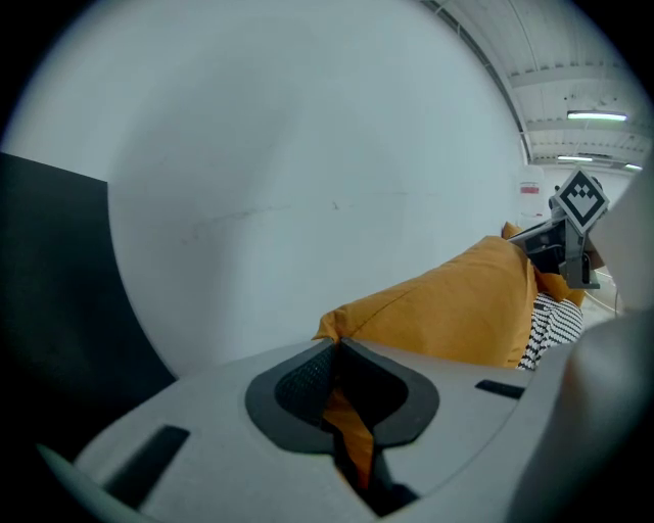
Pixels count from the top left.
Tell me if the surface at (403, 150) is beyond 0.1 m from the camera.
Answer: yes
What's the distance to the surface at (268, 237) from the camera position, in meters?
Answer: 0.189 m.
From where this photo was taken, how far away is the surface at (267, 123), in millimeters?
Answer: Somewhere near 155 mm.
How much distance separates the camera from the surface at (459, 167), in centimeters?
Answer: It's 33.2 cm away.
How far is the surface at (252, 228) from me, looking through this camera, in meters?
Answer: Somewhere near 0.180 m.
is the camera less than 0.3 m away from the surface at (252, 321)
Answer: yes
